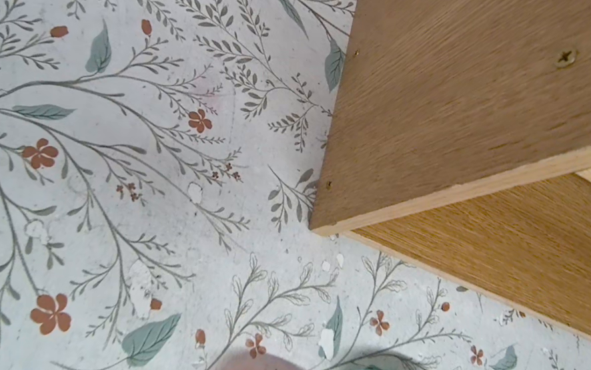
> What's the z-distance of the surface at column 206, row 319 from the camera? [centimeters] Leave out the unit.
24.6
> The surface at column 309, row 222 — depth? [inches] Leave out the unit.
11.3
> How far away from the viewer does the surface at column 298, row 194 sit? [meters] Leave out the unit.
0.286
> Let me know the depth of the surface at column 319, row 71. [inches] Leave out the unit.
12.4
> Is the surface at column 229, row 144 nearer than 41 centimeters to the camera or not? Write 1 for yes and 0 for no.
1
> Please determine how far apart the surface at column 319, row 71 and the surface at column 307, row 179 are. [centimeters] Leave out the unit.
7.6
